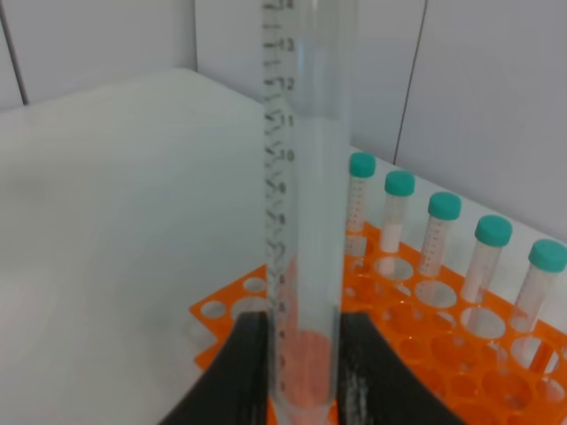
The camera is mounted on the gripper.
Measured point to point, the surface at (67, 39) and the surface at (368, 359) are 27.4 in apart.
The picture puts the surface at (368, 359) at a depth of 3.6 in.
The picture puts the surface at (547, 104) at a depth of 19.1 in.
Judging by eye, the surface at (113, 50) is 28.8 in from the camera.
